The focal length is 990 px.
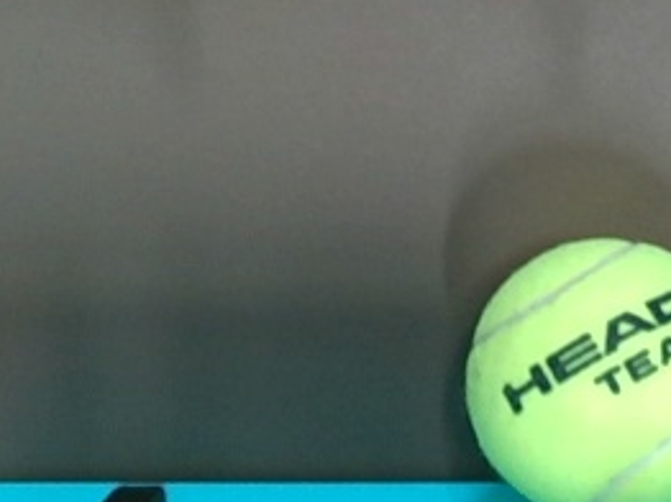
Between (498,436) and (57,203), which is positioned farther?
(57,203)

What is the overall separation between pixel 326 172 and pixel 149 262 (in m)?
0.05

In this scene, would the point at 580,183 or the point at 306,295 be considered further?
the point at 306,295

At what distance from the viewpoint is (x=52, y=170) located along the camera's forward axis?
0.894ft

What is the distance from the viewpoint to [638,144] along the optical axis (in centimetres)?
24.5

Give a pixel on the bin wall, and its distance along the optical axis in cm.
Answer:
(428, 101), 25.0 cm

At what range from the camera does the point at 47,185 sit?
274 millimetres

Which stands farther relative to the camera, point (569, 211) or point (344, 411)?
point (344, 411)

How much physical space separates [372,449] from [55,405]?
88mm

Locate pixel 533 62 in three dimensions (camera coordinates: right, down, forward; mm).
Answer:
(49, -47, 243)

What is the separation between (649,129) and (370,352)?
0.316 ft

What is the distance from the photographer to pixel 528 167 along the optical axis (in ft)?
0.83

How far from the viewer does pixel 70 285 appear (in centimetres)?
28.3

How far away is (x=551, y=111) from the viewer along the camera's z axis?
24.6cm

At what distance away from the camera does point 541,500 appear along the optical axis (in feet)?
0.73

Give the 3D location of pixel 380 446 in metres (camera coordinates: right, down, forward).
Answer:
(0.013, 0.054, 0.286)

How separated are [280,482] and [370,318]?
57 mm

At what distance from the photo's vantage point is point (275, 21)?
9.84 inches
